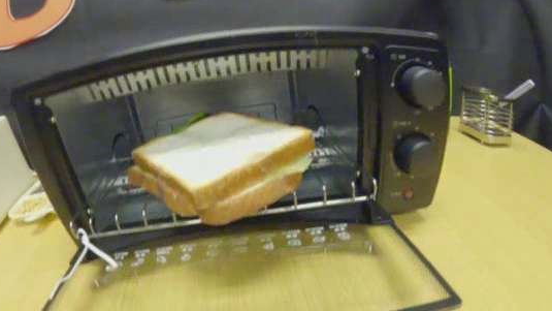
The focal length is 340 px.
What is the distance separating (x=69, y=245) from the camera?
302mm

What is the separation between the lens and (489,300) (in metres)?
0.188

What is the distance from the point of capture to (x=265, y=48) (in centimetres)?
21.9

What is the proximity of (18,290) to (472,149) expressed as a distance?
0.656 m

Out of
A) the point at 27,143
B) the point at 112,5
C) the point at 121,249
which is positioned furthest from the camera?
the point at 112,5

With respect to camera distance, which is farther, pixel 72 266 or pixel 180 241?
pixel 180 241

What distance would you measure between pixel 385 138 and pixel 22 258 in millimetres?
388

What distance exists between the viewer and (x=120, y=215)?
0.917 ft

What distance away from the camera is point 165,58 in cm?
21.2

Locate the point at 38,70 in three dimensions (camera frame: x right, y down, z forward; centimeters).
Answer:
(-47.1, -24.9, 57.2)

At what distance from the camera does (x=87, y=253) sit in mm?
249

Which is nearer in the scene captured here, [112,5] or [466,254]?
[466,254]

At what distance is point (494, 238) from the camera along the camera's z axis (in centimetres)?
26.3

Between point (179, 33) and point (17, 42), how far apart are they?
14.12 inches

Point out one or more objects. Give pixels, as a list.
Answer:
- toaster oven (236, 128)

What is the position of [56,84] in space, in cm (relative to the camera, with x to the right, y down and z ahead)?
(-14.7, -7.0, 20.0)

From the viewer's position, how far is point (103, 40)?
59.4 cm

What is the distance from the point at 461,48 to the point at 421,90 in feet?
2.375
